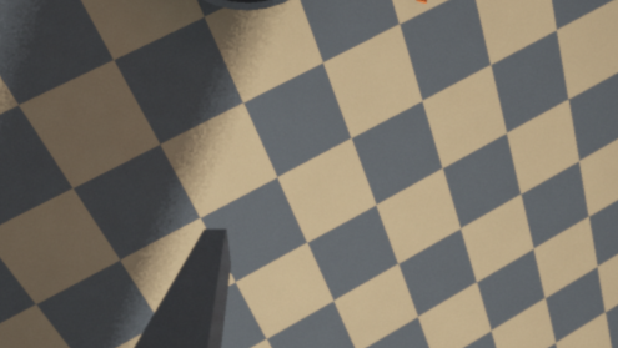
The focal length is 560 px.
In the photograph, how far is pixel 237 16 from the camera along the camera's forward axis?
252 mm

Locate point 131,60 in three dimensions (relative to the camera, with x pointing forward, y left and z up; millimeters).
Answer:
(242, 79, 51)

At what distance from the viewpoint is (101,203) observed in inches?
10.24

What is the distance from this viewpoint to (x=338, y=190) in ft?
0.998

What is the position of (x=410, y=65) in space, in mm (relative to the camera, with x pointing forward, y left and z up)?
(293, -53, 57)

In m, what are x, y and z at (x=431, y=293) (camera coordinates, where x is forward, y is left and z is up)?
(0.355, -0.076, -0.075)

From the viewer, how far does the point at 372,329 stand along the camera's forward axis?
34.9cm

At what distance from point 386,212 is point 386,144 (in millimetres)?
42

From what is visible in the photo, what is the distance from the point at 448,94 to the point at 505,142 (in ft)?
0.174

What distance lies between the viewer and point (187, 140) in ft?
0.867

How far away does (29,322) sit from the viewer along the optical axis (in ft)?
0.880

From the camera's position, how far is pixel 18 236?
9.90 inches

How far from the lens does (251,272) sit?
30.3 cm

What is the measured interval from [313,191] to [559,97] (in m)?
0.160

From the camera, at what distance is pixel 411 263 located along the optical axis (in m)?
0.341
